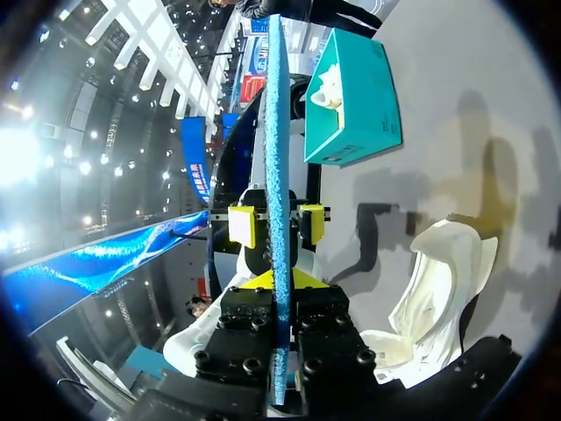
How far away does the spot at pixel (x=217, y=58) sit from the point where this was shot? No need to be exact.
5.5 meters.
Say the depth of the spot at pixel (x=401, y=72). No need to be exact.
0.3 meters.
Tell me how far into the scene the spot at pixel (x=164, y=160) sits, measured from the camera. No need to be exact.
5.2 meters.
How far from the camera would you say the spot at pixel (x=229, y=74) is? No need to be exact.
6.0 meters.
I need the depth offset of the spot at pixel (x=126, y=225) relative to the spot at pixel (x=307, y=122), please. No need to be exact.
3.3 meters.
